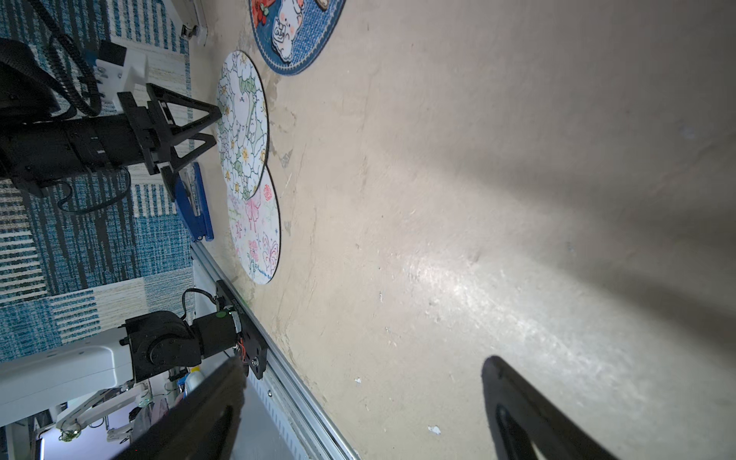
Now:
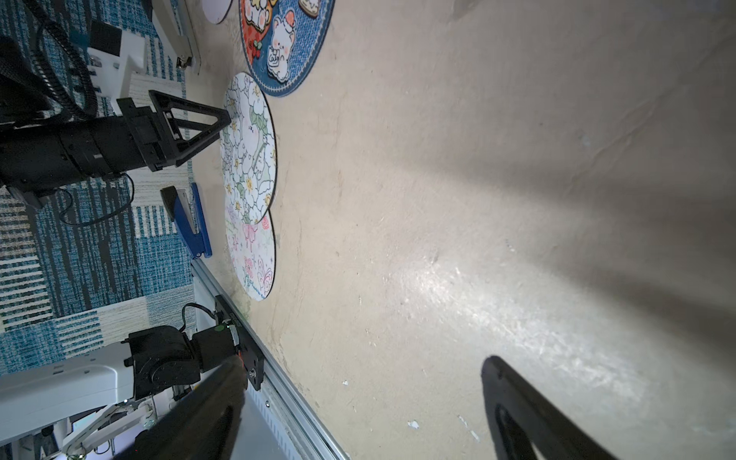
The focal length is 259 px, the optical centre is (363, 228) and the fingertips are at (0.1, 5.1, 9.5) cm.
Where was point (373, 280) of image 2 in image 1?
[398, 276]
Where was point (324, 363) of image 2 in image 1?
[335, 358]
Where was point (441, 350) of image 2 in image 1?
[474, 357]
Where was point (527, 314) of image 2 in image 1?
[585, 326]
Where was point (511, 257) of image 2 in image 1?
[572, 262]
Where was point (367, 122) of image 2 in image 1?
[402, 103]
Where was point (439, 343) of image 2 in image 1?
[473, 349]
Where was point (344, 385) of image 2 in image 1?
[356, 383]
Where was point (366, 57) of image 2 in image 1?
[406, 28]
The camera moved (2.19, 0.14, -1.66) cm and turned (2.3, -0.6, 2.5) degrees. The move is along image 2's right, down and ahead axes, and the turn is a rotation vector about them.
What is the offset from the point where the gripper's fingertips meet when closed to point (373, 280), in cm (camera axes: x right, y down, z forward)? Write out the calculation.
In image 1: (398, 276)
Lens distortion: small
With the camera's turn undone = (398, 276) rotated by (-2.3, 0.6, -2.5) degrees = (403, 285)
Parallax in x = 403 - 373 = 30 px
Pixels from centre = 403 - 363 = 40 px
Depth = (focal length * move right - pixels from centre * move ahead) / parallax = (259 * 2.19 - 40 * (-1.66)) / 30 = (567.21 - (-66.4)) / 30 = 633.61 / 30 = 21.1 cm
Right of the camera: about 0.9 cm
Down from the camera: about 3.9 cm
Offset = (right, down, depth) - fingertips = (0.9, 3.9, 21.1) - (0.1, 5.1, 9.5) = (0.8, -1.2, 11.6) cm
Between the fingers? no
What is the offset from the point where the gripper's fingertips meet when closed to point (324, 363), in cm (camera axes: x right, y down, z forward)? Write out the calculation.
In image 1: (335, 358)
Lens distortion: small
With the camera's turn undone = (335, 358) rotated by (-2.3, 0.6, -2.5) degrees = (343, 372)
Parallax in x = 343 - 324 = 19 px
Pixels from centre = 343 - 363 = -20 px
Depth = (focal length * move right - pixels from centre * move ahead) / parallax = (259 * 2.19 - (-20) * (-1.66)) / 19 = (567.21 - 33.2) / 19 = 534.01 / 19 = 28.1 cm
Right of the camera: about -4.2 cm
Down from the camera: about 13.7 cm
Offset = (right, down, depth) - fingertips = (-4.2, 13.7, 28.1) - (0.1, 5.1, 9.5) = (-4.3, 8.6, 18.6) cm
Between the fingers? no
